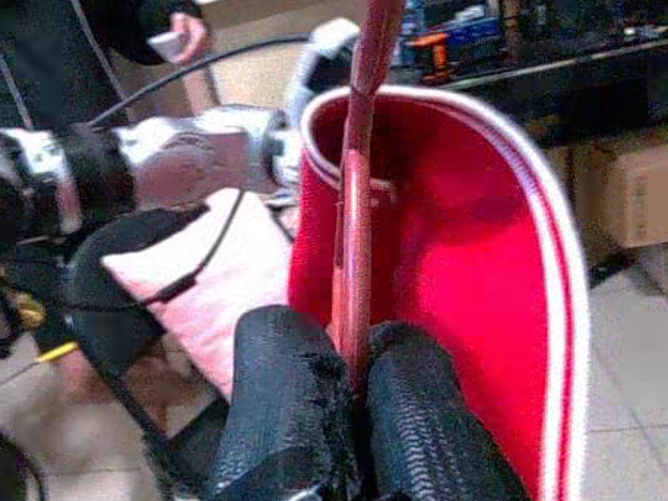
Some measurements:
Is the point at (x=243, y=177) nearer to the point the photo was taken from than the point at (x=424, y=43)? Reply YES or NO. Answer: YES
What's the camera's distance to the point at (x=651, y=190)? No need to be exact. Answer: 133 cm
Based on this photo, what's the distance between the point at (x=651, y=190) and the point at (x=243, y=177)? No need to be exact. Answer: 116 cm
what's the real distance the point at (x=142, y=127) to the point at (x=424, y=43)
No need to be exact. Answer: 105 cm
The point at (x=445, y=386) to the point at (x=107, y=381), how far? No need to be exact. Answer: 81 cm
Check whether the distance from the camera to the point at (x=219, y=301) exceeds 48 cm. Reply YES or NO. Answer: YES
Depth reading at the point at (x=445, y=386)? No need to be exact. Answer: 7 cm
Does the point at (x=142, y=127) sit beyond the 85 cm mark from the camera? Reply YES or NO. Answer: NO
